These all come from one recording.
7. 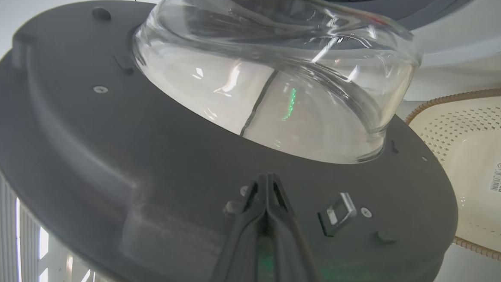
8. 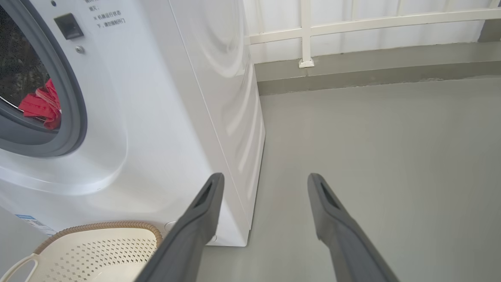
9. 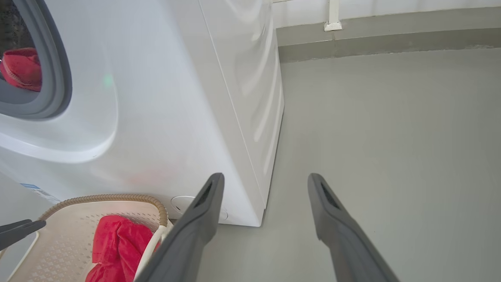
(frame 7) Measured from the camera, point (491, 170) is 14.6 inches away.
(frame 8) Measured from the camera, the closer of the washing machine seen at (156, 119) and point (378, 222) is the washing machine seen at (156, 119).
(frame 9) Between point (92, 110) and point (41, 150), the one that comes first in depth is point (92, 110).
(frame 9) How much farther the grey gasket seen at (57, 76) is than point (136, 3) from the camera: 3.7 inches.
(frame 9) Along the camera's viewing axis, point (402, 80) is 28.7 inches out.
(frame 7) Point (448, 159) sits 17.6 inches from the camera.
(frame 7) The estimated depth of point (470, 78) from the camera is 12.9 inches.
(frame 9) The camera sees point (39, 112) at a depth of 12.6 inches.
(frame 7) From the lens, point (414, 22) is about 11.0 inches away.
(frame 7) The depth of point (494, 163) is 14.6 inches.
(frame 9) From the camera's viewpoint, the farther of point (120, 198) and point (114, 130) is point (120, 198).
